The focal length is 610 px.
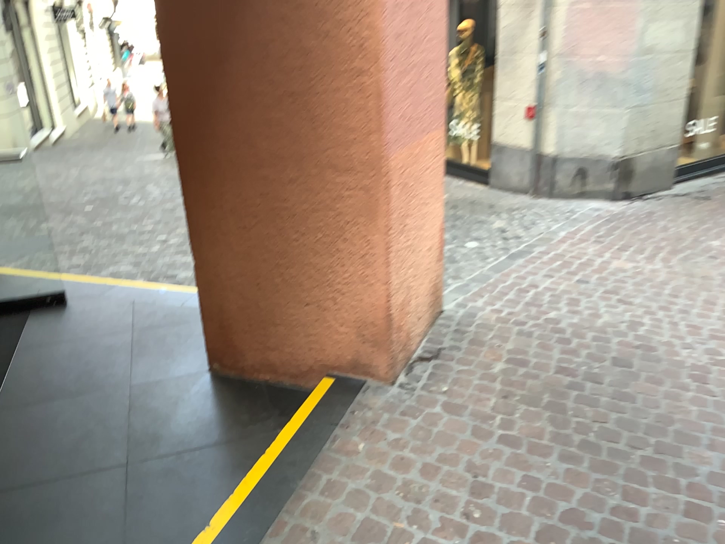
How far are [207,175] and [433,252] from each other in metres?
1.33

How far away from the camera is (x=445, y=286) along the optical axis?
12.8ft

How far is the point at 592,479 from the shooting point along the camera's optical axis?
7.00 ft

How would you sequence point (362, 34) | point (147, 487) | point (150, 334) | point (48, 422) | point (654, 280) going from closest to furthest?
1. point (362, 34)
2. point (147, 487)
3. point (48, 422)
4. point (150, 334)
5. point (654, 280)

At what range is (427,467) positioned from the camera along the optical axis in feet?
7.19

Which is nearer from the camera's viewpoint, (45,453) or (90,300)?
(45,453)

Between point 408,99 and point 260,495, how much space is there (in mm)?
1704

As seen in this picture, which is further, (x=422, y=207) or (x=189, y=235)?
(x=422, y=207)

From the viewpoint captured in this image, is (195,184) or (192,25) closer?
(192,25)

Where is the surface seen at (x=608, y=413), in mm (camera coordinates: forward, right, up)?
(2533, 1057, -591)

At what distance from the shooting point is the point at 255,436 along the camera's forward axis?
8.46ft

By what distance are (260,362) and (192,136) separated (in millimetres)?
1085

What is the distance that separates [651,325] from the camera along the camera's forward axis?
3.37 metres

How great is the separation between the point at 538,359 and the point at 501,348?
7.9 inches

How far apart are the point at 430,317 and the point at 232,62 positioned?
1717 mm

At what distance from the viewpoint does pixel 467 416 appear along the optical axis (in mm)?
2512

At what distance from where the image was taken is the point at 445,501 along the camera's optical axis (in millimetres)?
2021

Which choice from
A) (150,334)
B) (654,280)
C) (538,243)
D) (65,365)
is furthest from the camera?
(538,243)

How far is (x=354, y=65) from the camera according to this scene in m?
2.21

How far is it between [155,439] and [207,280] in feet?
2.39

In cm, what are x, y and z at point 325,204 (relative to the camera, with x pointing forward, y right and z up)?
(245, -12, 28)

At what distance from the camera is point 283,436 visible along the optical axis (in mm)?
2365

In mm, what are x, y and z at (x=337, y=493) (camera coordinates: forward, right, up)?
(2055, -66, -749)
